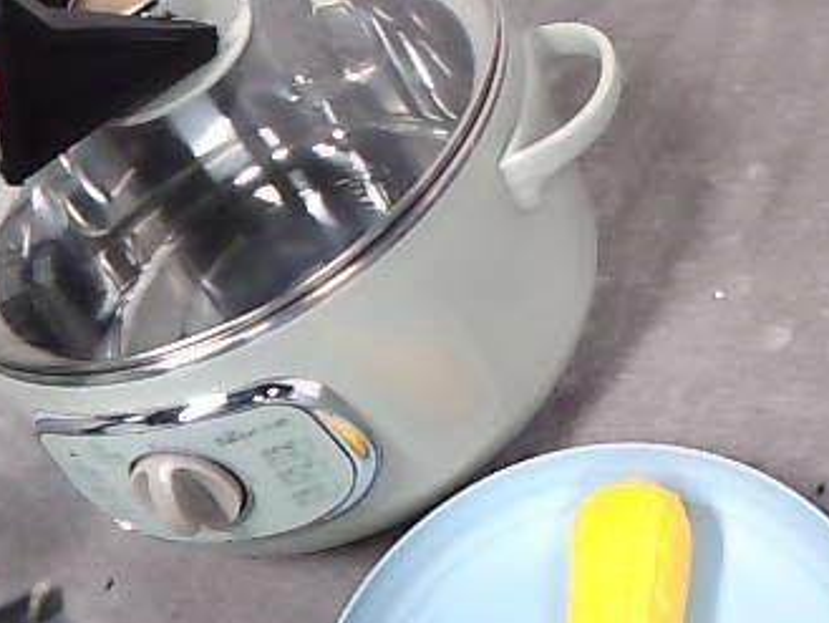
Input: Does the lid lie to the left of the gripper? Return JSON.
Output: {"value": true}
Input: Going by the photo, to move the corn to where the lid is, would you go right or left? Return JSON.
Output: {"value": "left"}
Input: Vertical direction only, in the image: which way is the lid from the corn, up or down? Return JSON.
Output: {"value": "up"}
